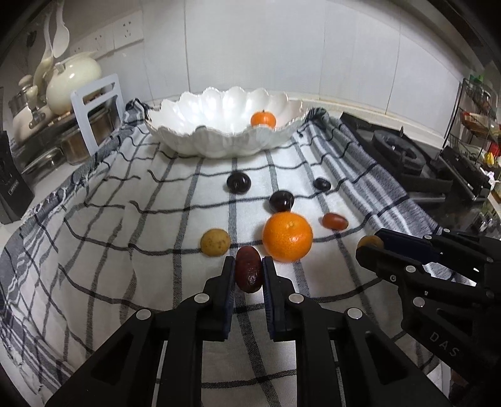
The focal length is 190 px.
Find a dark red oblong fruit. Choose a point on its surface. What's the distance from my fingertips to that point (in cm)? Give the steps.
Where the fingertips would meet: pixel (248, 262), depth ≈ 13.1 cm
Dark red oblong fruit: pixel (248, 270), depth ≈ 11.3 cm
Ahead = object depth - fingertip depth = 11.3 - 13.1 = -1.8 cm
Right of the fingertips ≈ 0.0 cm
Down from the fingertips ≈ 0.0 cm
Total distance = √(ahead² + right² + down²) = √((-1.8)² + 0.0² + 0.0²) = 1.8 cm
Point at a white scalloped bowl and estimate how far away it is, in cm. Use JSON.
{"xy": [200, 138], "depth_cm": 21.3}
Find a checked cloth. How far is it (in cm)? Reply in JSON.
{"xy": [110, 238], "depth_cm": 18.0}
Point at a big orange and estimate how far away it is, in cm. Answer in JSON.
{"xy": [287, 236], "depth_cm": 14.9}
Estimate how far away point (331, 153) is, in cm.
28.5
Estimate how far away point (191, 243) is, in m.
0.180
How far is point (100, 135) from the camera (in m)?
0.316
